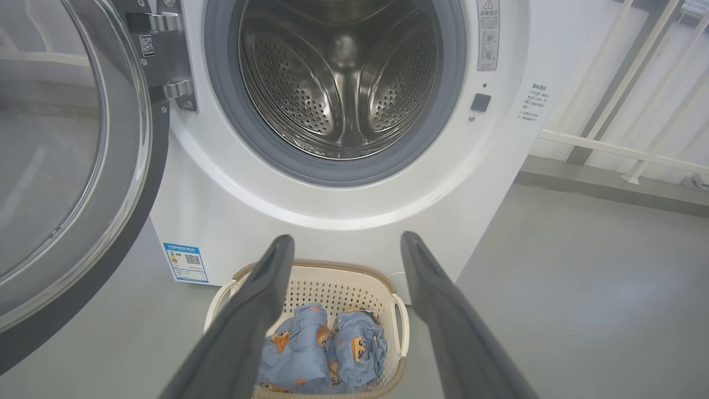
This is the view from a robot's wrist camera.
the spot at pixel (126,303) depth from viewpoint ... 20.5 inches
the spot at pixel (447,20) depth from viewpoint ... 12.4 inches
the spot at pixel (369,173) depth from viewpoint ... 16.9 inches
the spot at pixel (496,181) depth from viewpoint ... 16.5 inches
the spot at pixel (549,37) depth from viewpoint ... 12.3 inches
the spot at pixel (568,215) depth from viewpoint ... 43.2 inches
